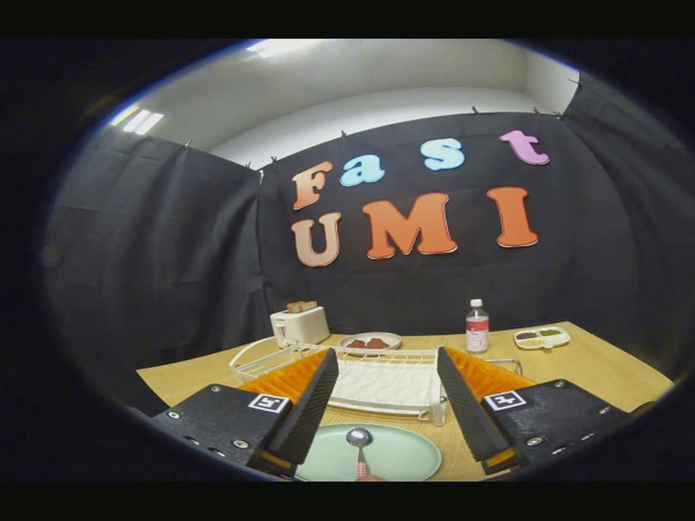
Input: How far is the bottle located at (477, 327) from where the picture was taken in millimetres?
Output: Approx. 511mm.
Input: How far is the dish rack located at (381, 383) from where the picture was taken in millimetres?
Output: Approx. 427mm.
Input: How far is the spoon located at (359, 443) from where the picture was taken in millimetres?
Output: Approx. 225mm.
